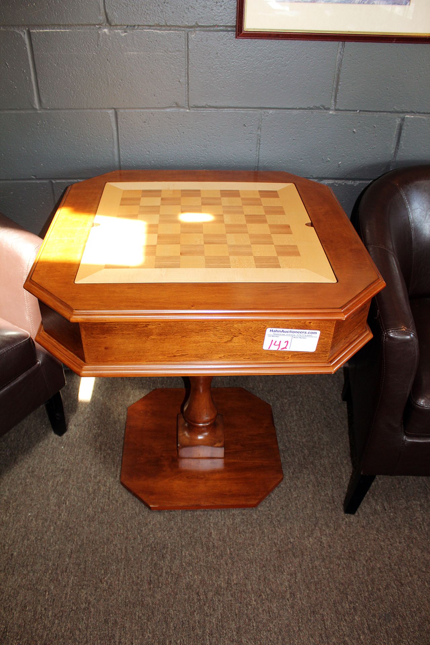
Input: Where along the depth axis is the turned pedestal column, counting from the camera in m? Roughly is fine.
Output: Its depth is about 1.8 metres.
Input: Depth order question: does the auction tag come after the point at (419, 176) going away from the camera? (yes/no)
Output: No
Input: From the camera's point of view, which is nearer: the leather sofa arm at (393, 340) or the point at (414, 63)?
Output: That would be the leather sofa arm at (393, 340).
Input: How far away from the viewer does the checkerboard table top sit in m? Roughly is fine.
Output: About 1.5 metres from the camera.
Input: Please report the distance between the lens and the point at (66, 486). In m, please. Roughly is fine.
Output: It's roughly 1.8 metres from the lens.
